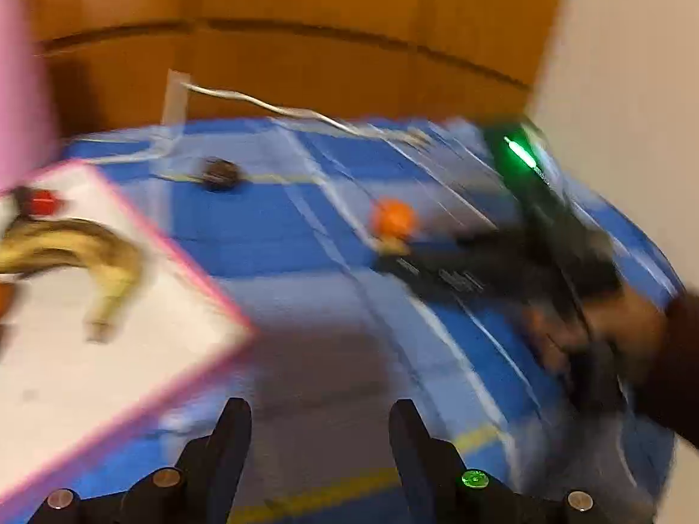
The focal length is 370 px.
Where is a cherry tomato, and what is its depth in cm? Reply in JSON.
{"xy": [392, 217], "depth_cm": 29.7}
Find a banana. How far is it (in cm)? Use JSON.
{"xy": [33, 245], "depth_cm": 18.6}
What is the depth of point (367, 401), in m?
0.19
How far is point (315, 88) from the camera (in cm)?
53.3
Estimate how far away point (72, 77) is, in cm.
36.2
